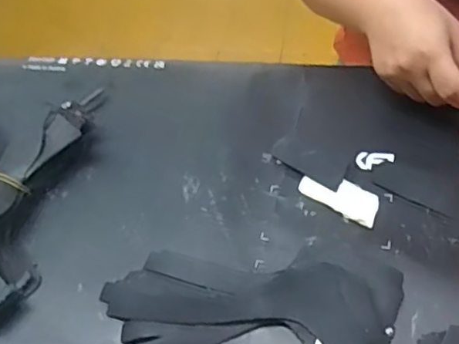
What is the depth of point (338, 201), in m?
0.458
